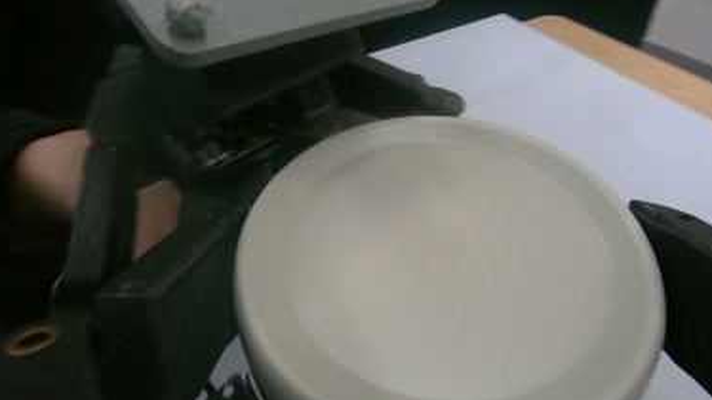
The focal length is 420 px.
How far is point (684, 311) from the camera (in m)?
0.07
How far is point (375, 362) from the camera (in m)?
0.06
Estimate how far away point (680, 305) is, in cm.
7.5
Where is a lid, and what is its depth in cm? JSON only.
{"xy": [450, 300], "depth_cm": 7.0}
